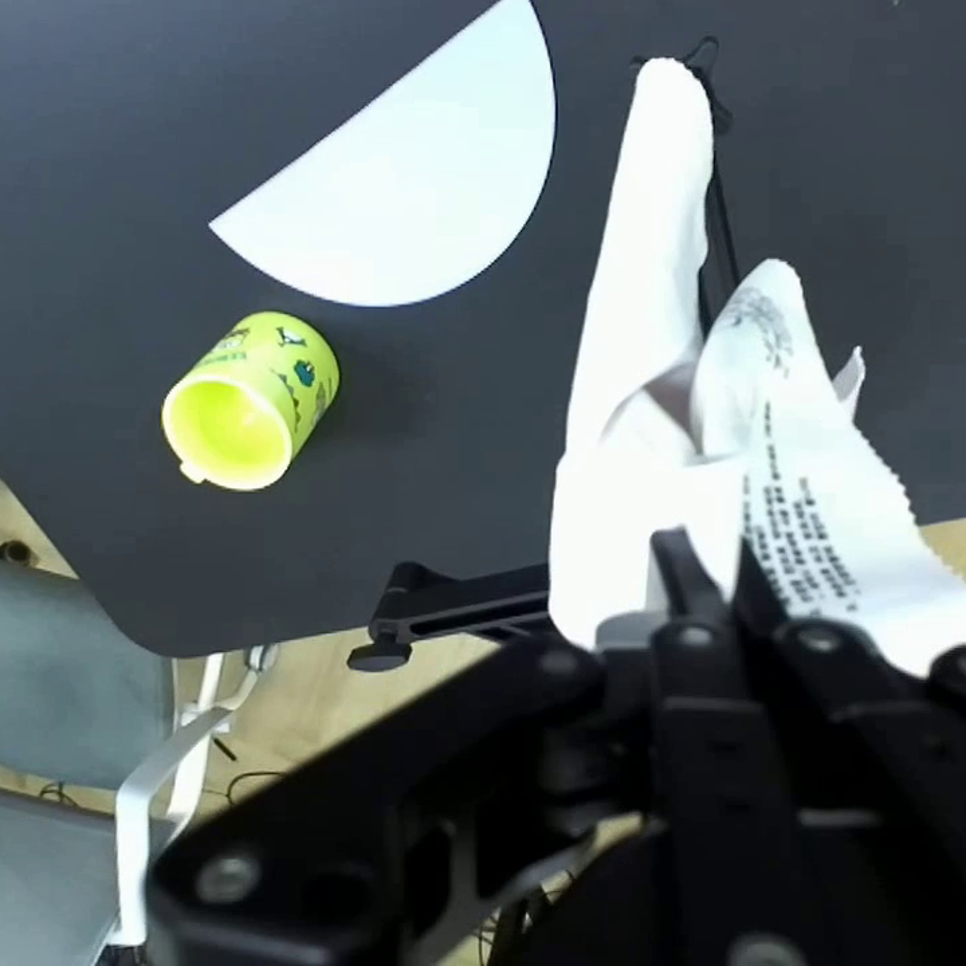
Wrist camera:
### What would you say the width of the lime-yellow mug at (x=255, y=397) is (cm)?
About 8.6 cm, judging by the image.

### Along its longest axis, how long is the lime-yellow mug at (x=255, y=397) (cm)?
It comes to about 13.0 cm.

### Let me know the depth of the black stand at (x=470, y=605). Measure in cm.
About 55.1 cm.

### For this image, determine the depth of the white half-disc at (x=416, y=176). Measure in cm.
Around 60.8 cm.

